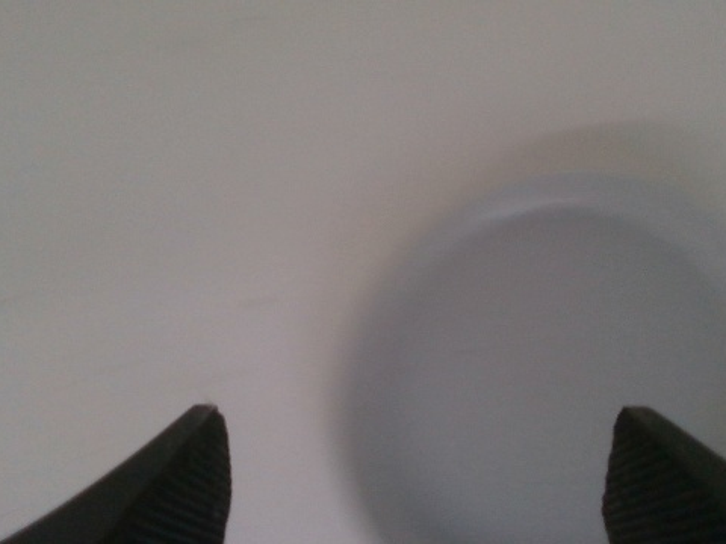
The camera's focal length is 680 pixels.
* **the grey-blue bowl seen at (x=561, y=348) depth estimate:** 296mm.
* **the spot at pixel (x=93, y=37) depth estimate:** 335mm.
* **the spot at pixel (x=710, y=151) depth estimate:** 300mm.
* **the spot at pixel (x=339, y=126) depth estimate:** 320mm.
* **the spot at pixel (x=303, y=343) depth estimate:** 308mm.
